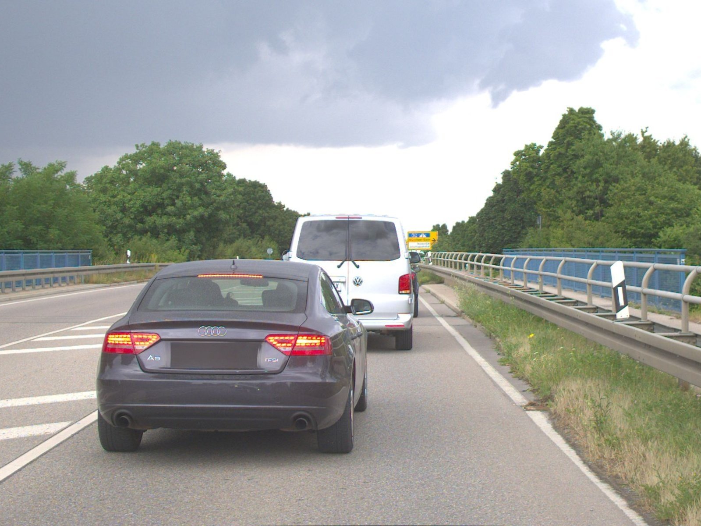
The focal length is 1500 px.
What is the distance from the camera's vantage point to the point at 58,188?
60.2 m

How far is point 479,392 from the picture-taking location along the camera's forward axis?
51.4ft

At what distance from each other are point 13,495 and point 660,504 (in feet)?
12.8

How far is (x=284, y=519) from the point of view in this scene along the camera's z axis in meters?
8.42

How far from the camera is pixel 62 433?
1210 cm

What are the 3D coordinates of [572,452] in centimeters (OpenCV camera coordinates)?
(166, 141, 1121)

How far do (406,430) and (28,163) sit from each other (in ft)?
159

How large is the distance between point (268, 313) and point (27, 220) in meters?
48.2

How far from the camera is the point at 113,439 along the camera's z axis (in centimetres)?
1057

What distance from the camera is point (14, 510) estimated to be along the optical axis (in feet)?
28.2

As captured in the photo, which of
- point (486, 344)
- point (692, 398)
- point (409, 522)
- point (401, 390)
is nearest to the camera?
point (409, 522)

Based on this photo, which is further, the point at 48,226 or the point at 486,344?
the point at 48,226

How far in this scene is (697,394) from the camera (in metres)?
13.1

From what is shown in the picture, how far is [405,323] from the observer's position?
20.8 m

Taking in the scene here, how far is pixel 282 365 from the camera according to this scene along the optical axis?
1000cm

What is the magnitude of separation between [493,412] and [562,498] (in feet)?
15.5

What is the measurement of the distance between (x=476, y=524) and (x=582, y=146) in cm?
5834

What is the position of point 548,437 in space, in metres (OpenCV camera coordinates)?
(1.61, 1.40, 12.17)

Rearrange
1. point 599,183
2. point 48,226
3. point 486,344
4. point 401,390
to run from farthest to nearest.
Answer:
point 599,183 → point 48,226 → point 486,344 → point 401,390

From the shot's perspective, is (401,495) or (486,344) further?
(486,344)

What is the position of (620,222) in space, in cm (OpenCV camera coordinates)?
(1112, -167, 6162)

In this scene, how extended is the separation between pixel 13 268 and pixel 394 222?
2780 centimetres

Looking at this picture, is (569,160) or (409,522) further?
(569,160)
